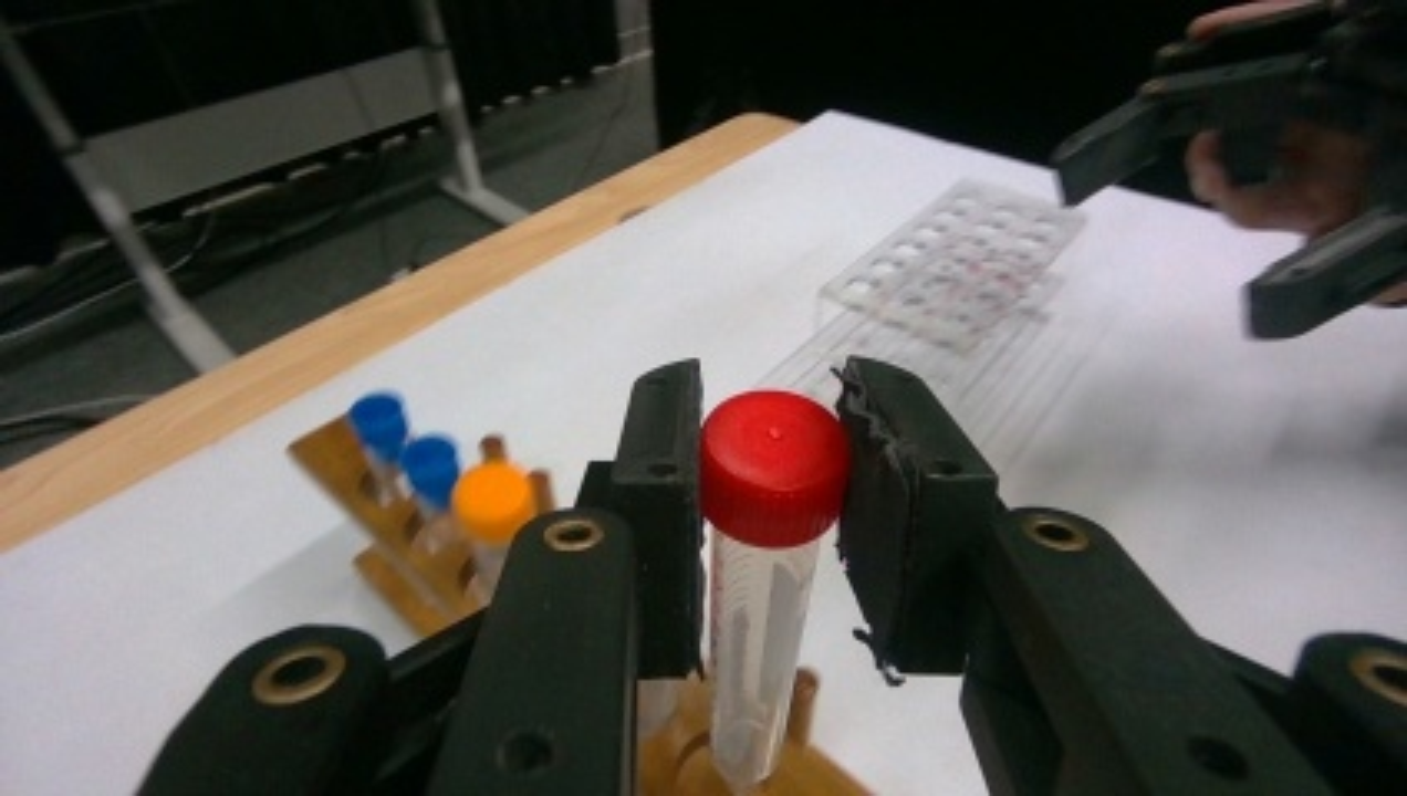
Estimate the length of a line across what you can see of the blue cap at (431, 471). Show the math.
Physical size ≈ 1.5 cm
Endpoints: (411, 484), (457, 457)
Size in the image = √((457 − 411)² + (484 − 457)²) = 53 px
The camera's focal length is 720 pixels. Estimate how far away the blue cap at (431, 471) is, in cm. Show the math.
Distance = focal length × physical size / size in the image = 720 × 1.5 / 53 = 20.4 cm
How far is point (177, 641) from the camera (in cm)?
30.1
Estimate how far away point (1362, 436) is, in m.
0.37
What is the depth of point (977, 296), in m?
0.35
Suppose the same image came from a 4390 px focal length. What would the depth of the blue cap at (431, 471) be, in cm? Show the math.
Distance = focal length × physical size / size in the image = 4390 × 1.5 / 53 = 124.2 cm
